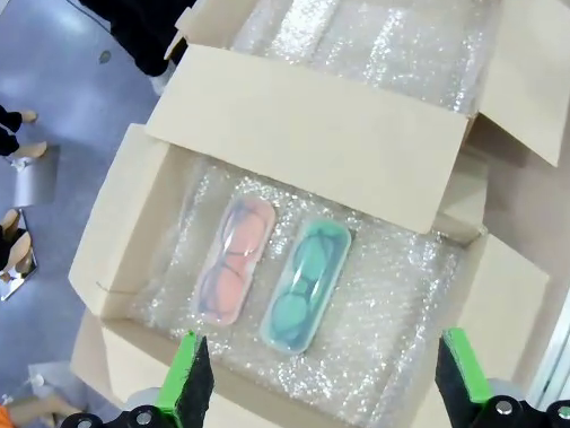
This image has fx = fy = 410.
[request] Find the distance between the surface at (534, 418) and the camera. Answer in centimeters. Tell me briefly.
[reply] The surface at (534, 418) has a depth from the camera of 8.5cm.
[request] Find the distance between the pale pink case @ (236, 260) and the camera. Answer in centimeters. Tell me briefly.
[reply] The pale pink case @ (236, 260) has a depth from the camera of 50.8cm.
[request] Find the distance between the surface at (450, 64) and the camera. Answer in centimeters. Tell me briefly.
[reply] The surface at (450, 64) has a depth from the camera of 48.1cm.
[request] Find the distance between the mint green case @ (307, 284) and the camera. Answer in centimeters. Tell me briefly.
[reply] The mint green case @ (307, 284) has a depth from the camera of 46.1cm.
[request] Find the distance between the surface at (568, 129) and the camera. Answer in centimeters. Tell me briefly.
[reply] The surface at (568, 129) has a depth from the camera of 43.6cm.
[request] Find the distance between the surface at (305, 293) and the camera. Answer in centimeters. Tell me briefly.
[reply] The surface at (305, 293) has a depth from the camera of 45.8cm.
